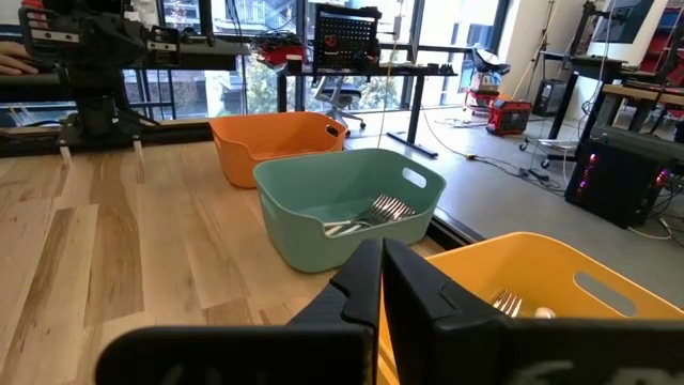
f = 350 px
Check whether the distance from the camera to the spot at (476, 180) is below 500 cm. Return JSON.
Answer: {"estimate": true}
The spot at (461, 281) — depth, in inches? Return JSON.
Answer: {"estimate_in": 12}
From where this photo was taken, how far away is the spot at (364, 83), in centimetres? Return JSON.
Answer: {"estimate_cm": 385}
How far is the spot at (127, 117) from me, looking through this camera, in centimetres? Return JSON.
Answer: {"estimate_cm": 66}
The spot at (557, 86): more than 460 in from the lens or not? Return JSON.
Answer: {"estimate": false}
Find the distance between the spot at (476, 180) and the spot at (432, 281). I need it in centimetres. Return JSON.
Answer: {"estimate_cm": 298}
